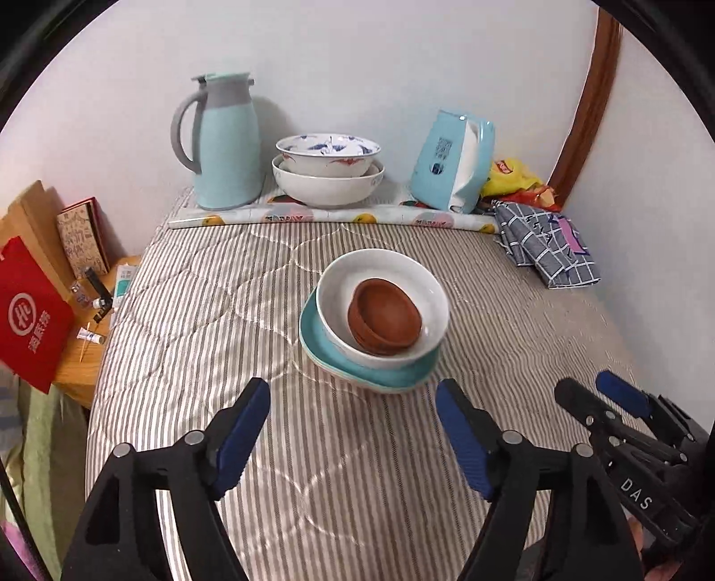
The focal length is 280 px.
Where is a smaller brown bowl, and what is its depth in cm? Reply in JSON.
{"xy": [383, 319], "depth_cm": 25.7}
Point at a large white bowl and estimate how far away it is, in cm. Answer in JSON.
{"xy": [318, 192], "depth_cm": 38.6}
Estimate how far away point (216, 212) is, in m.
0.397
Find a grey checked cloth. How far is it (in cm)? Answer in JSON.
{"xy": [530, 237], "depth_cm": 40.5}
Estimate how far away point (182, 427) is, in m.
0.210
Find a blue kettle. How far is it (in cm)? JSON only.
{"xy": [224, 164], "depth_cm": 36.2}
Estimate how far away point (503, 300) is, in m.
0.374
